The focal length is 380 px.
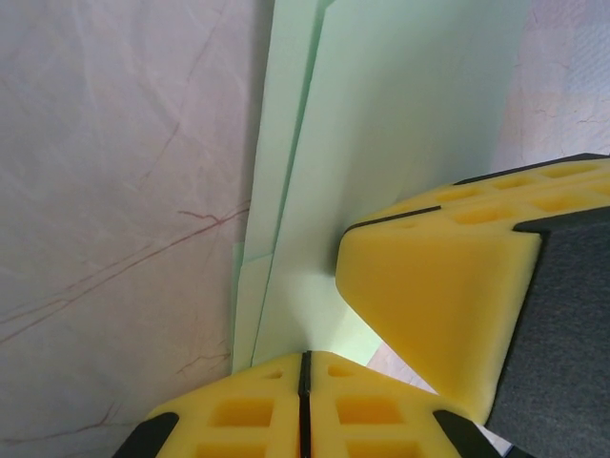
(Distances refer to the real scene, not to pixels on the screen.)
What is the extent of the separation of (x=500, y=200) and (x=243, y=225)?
5.0 cm

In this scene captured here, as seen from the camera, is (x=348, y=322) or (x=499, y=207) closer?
(x=499, y=207)

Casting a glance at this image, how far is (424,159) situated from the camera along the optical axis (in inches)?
3.89

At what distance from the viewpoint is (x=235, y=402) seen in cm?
6.9

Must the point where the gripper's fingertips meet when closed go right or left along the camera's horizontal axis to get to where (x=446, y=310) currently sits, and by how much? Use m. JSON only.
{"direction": "right", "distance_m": 0.024}

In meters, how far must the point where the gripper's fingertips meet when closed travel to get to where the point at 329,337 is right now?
0.011

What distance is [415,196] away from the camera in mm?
100

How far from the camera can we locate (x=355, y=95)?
7.6cm

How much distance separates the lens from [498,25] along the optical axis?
0.102 meters

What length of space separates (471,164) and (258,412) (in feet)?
0.310

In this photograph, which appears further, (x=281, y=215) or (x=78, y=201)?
(x=281, y=215)

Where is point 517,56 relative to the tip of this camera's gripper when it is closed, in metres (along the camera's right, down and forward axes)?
(0.066, -0.089, 0.022)

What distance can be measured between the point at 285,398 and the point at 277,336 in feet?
0.061

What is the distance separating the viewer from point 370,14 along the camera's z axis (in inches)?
2.83

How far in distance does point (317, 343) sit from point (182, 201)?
5.3 cm

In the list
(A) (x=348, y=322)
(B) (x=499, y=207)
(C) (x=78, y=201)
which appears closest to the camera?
(C) (x=78, y=201)

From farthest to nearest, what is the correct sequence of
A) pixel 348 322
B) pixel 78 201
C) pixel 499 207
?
pixel 348 322 > pixel 499 207 > pixel 78 201

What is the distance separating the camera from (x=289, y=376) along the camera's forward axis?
7.5 centimetres

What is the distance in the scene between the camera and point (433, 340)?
0.066 metres

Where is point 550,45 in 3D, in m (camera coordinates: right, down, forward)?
(0.086, -0.063, 0.126)

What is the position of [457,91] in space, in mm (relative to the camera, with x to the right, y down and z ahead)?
(42, -37, 99)

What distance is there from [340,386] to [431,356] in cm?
1.8

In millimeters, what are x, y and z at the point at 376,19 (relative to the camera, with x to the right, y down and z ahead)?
(15, -42, 73)

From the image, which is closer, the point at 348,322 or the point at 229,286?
the point at 229,286

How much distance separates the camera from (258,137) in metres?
0.065

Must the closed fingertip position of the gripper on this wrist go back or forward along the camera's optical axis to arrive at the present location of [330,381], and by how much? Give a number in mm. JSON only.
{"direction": "back", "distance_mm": 20}

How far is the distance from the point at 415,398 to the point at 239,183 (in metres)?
0.049
